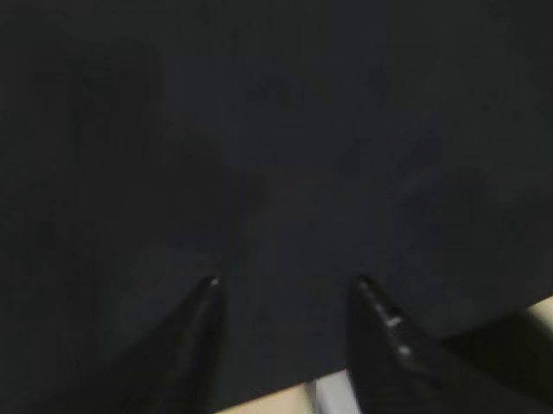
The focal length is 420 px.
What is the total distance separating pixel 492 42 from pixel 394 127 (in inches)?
3.59

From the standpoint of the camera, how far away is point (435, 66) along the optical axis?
299 mm

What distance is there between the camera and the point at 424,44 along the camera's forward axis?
29.8cm

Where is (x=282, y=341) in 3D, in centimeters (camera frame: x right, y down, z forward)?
(0.4, 10.1, 29.0)

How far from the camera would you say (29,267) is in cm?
28.6

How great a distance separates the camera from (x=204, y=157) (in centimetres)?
29.2

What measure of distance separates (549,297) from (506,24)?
0.634ft

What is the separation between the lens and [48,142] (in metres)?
0.289

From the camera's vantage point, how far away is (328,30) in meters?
0.296

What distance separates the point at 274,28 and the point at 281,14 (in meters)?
0.011

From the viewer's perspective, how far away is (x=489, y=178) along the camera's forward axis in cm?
29.9

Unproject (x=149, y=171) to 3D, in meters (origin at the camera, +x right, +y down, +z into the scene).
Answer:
(-0.087, -0.014, 0.291)

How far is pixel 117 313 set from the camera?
0.940 ft

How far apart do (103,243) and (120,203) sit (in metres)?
0.029

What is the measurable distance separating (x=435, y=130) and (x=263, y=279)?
6.24 inches

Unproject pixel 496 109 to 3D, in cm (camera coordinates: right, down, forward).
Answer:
(15.4, -5.8, 30.0)

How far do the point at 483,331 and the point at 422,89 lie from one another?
17.3cm

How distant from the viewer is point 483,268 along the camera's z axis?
297 millimetres
